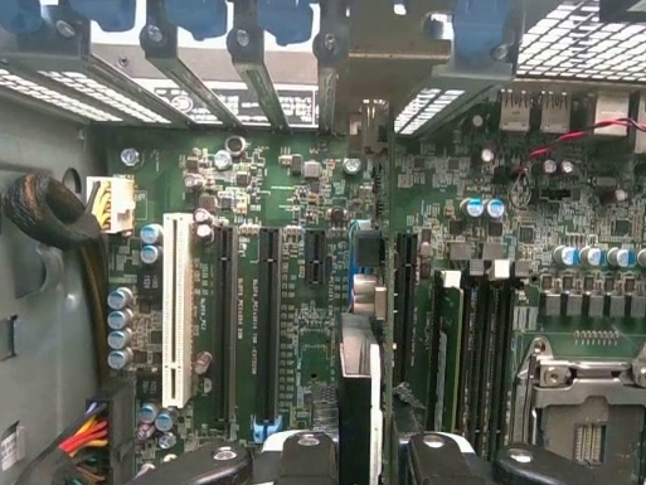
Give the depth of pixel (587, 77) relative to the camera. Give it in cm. 18.8 centimetres
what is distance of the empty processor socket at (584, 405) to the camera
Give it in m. 0.232 metres
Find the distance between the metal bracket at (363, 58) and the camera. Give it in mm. 115 millimetres
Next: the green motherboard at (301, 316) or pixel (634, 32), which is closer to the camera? pixel (634, 32)
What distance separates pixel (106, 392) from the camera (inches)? 8.6 inches
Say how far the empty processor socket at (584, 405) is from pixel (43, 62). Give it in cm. 25.4 centimetres
